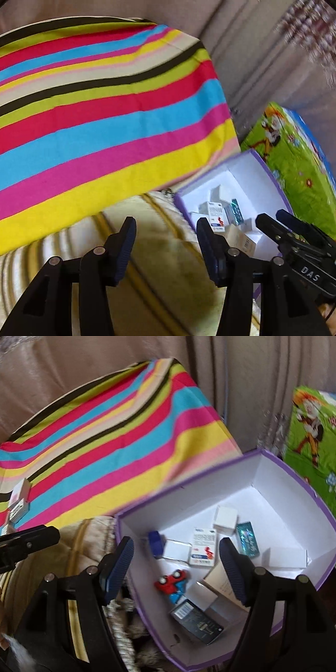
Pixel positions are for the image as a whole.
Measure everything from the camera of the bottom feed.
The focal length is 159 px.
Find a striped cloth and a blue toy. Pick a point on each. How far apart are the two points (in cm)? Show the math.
Striped cloth: at (112, 444), depth: about 35.1 cm
Blue toy: at (155, 543), depth: about 27.9 cm
Offset in the image plane: about 24.3 cm
Depth offset = 35.1 - 27.9 = 7.2 cm
Straight-line distance = sqrt(offset in the image plane^2 + depth offset^2) = sqrt(24.3^2 + 7.2^2) = 25.3 cm
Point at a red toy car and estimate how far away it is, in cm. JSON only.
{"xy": [172, 580], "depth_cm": 23.3}
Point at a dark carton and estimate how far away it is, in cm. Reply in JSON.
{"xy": [196, 622], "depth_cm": 18.3}
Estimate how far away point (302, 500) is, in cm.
22.5
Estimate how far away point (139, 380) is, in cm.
48.7
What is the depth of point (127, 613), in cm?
13.5
